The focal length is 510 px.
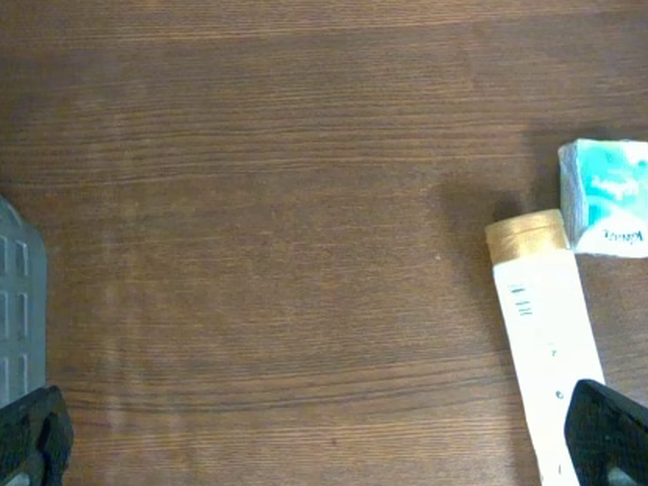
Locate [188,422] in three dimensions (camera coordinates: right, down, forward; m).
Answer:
(-0.091, 0.121, 0.342)

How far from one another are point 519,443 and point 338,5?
0.337 metres

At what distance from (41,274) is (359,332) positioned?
0.223m

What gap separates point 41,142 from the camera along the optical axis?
1.221ft

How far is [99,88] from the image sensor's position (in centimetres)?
37.7

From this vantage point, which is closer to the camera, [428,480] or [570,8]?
[428,480]

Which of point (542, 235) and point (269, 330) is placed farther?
point (269, 330)

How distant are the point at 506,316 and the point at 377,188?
0.122 m

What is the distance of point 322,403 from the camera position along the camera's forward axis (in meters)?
0.342

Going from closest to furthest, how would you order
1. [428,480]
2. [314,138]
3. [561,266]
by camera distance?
[561,266] < [428,480] < [314,138]

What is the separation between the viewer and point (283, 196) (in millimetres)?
362

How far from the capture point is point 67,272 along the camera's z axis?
35.8 centimetres

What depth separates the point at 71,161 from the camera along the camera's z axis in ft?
1.212

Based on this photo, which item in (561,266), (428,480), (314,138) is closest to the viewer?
(561,266)

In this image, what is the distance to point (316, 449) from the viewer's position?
0.338 meters

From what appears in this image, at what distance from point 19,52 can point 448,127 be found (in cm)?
33.1

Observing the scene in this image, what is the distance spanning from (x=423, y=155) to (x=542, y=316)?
0.136m

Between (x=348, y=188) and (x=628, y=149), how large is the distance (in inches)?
7.35

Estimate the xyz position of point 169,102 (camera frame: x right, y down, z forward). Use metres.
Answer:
(-0.115, -0.105, 0.374)

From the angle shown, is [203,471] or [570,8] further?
[570,8]

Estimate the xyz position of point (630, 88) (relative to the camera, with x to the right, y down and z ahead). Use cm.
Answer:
(22.4, -11.3, 36.6)

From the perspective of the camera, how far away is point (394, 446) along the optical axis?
0.337 meters

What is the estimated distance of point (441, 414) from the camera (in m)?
0.339
